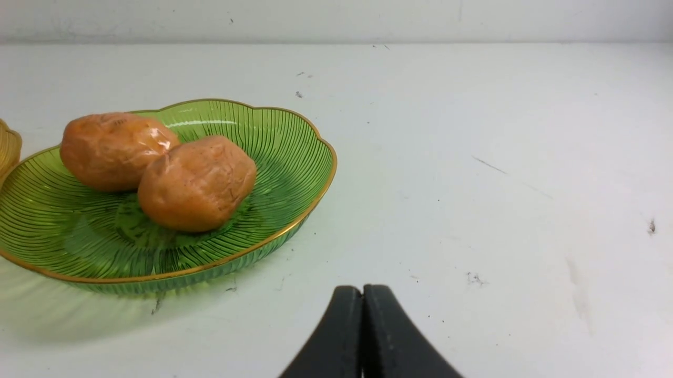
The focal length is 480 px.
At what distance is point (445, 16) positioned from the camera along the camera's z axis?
28.55 inches

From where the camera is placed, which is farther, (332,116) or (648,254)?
(332,116)

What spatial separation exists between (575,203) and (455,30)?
1.419 feet

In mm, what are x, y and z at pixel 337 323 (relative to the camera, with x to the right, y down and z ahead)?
(-2, 25, 94)

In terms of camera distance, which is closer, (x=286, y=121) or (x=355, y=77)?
(x=286, y=121)

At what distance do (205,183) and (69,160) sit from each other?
0.420ft

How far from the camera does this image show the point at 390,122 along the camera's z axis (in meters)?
0.524

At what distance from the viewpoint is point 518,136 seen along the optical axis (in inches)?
19.42

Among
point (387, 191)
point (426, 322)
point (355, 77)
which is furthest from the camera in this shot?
point (355, 77)

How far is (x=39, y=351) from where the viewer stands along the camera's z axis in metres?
0.280

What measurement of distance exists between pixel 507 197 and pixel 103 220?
1.084 ft

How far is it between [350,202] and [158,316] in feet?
0.562

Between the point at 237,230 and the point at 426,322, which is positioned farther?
the point at 237,230

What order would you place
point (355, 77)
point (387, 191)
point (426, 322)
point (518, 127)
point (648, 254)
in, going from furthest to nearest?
point (355, 77)
point (518, 127)
point (387, 191)
point (648, 254)
point (426, 322)

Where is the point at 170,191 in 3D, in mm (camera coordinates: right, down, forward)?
(-117, -4, 319)

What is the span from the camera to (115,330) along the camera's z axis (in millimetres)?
292

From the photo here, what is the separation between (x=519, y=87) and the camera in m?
0.600

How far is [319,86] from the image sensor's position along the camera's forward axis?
0.611m

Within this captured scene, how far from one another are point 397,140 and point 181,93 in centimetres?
28.8

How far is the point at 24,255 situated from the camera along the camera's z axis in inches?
12.29

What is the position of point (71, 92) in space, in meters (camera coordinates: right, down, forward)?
(-0.345, -0.133, 0.603)

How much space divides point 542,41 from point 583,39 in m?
0.061

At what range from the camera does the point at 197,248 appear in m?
0.352
